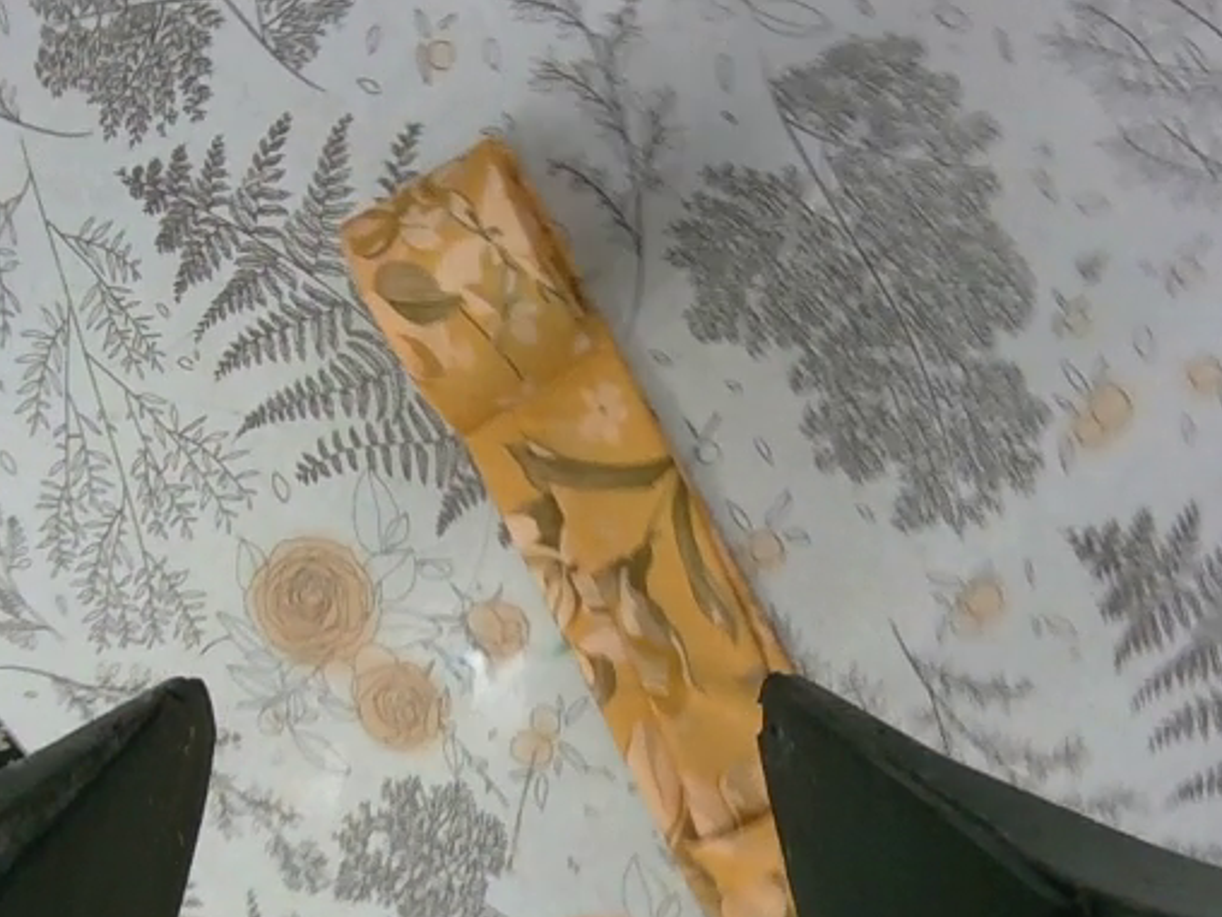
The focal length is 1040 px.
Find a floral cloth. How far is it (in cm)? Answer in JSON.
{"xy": [460, 265], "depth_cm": 25.2}
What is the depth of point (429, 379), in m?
0.261
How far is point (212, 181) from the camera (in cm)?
29.9
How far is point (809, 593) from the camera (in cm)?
29.5
